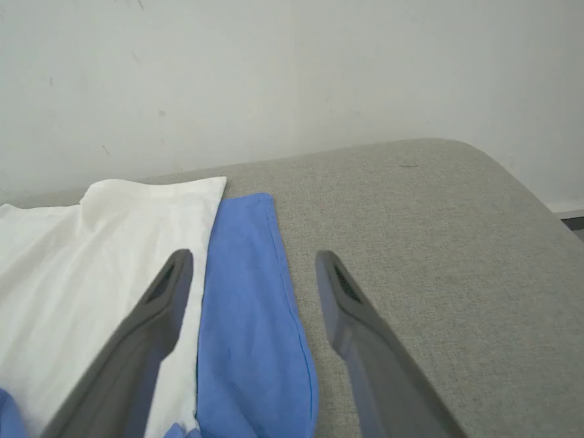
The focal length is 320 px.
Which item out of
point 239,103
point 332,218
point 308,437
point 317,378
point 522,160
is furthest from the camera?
point 522,160

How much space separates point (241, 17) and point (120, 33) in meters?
0.173

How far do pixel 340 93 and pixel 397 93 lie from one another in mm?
90

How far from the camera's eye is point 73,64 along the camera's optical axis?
44.0 cm

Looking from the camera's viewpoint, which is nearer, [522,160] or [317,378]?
[317,378]

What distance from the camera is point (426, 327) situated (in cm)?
23.8

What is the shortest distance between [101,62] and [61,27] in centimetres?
6.5

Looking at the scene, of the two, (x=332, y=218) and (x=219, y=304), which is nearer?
(x=219, y=304)

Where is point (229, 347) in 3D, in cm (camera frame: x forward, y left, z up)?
(22.2, 4.4, -9.0)

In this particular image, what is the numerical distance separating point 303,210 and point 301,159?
0.126m

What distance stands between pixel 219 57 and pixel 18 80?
1.035ft

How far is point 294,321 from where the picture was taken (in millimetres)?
237

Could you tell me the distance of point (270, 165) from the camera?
0.438m

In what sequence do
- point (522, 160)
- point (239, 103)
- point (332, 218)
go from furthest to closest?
1. point (522, 160)
2. point (239, 103)
3. point (332, 218)

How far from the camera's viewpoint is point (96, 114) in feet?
1.627

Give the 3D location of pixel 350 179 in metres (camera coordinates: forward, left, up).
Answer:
(0.388, -0.067, 0.046)

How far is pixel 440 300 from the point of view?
0.832ft

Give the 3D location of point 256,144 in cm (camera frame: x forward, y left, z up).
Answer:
(56.3, 6.3, 13.0)

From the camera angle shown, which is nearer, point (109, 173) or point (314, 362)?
point (314, 362)

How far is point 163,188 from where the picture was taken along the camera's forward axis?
0.393 m

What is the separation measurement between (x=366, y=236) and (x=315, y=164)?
0.504 feet

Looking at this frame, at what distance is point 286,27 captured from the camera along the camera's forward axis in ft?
1.456

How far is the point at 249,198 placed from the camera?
1.176ft
